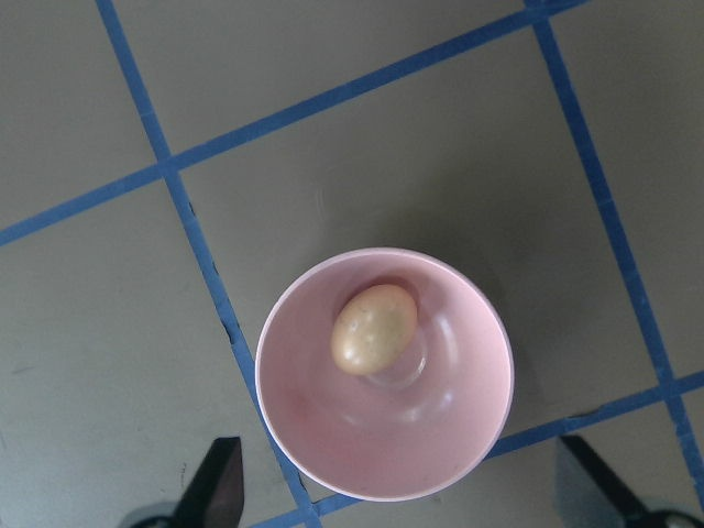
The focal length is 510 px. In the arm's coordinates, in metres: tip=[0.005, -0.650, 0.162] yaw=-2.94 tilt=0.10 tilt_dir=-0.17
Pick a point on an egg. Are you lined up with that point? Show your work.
Egg: at (374, 328)
Going straight down, the gripper lands at: (397, 351)
Gap right in the picture ≈ -0.012 m
Gap up in the picture ≈ 0.014 m
Picture right, in the arm's axes = (cos(yaw), sin(yaw)) = (cos(-2.94), sin(-2.94)) = (-0.980, -0.200)
Picture up, in the arm's axes = (-sin(yaw), cos(yaw)) = (0.200, -0.980)
Move = gap right × picture right + gap up × picture up = -0.012 × (-0.980, -0.200) + 0.014 × (0.200, -0.980) = (0.015, -0.011) m
New position = tip + move = (0.005, -0.650) + (0.015, -0.011) = (0.020, -0.661) m
Length of the move = √(0.015² + (-0.011)²) = 0.019 m
Lined up (within 0.02 m)? 0.019 < 0.02, so yes
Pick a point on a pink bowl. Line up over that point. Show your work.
Pink bowl: at (429, 451)
Going straight down, the gripper lands at: (397, 351)
Gap right in the picture ≈ 0.018 m
Gap up in the picture ≈ -0.057 m
Picture right, in the arm's axes = (cos(yaw), sin(yaw)) = (cos(-2.94), sin(-2.94)) = (-0.980, -0.200)
Picture up, in the arm's axes = (-sin(yaw), cos(yaw)) = (0.200, -0.980)
Move = gap right × picture right + gap up × picture up = 0.018 × (-0.980, -0.200) + (-0.057) × (0.200, -0.980) = (-0.029, 0.052) m
New position = tip + move = (0.005, -0.650) + (-0.029, 0.052) = (-0.024, -0.598) m
Length of the move = √((-0.029)² + 0.052²) = 0.060 m
Lined up already (within 0.02 m)? 0.060 ≥ 0.02, so no
